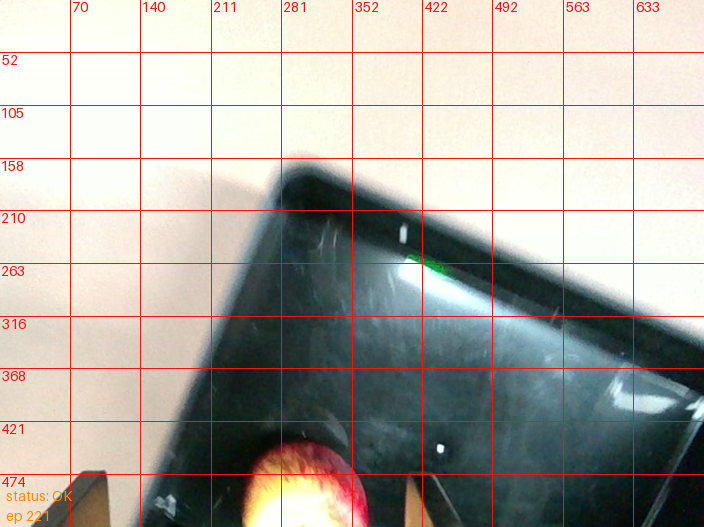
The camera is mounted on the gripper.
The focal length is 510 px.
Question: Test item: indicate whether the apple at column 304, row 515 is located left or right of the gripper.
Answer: Right

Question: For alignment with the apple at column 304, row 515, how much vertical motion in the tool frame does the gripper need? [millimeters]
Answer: Down: 53 mm

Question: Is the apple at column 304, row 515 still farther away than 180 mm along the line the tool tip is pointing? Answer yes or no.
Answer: No

